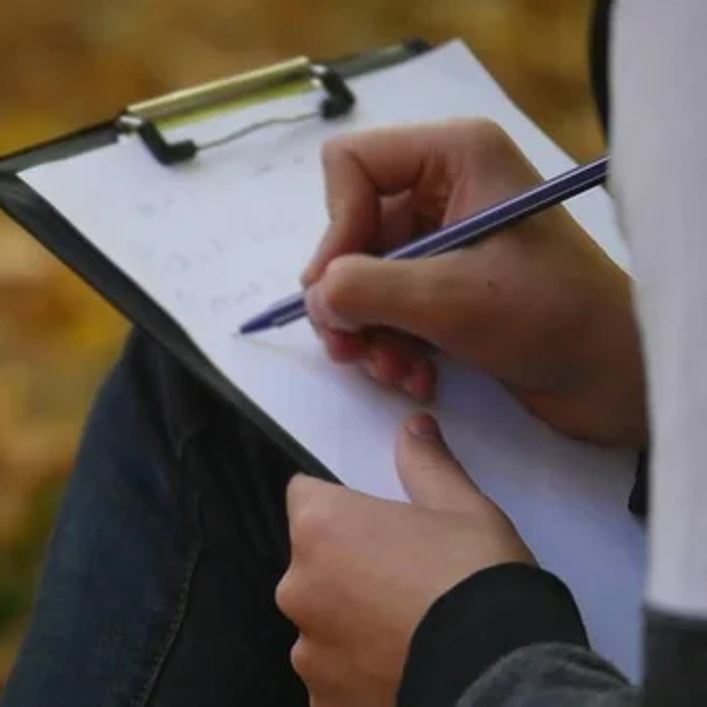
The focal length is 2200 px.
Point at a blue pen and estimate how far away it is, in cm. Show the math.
Location: (463, 233)
Edge pixels: (239, 330), (606, 165)
Size in pixels = √((606 − 239)² + (330 − 165)²) = 402 px
True size ≈ 13.8 cm
Depth = focal length × true size / size in pixels = 2200 × 13.8 / 402 = 75.5 cm
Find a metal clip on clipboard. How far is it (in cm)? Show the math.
Location: (231, 96)
Edge pixels: (123, 129), (342, 79)
Size in pixels = √((342 − 123)² + (129 − 79)²) = 225 px
True size ≈ 9.0 cm
Depth = focal length × true size / size in pixels = 2200 × 9.0 / 225 = 88.0 cm
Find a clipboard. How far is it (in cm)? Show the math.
Location: (176, 153)
Edge pixels: (87, 283), (408, 39)
Size in pixels = √((408 − 87)² + (283 − 39)²) = 403 px
True size ≈ 15.3 cm
Depth = focal length × true size / size in pixels = 2200 × 15.3 / 403 = 83.5 cm
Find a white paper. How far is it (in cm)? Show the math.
Location: (328, 404)
Edge pixels: (131, 138), (638, 575)
Size in pixels = √((638 − 131)² + (575 − 138)²) = 669 px
True size ≈ 24.6 cm
Depth = focal length × true size / size in pixels = 2200 × 24.6 / 669 = 80.9 cm
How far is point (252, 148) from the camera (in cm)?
86.9
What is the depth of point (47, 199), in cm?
82.0
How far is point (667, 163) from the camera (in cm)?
56.5
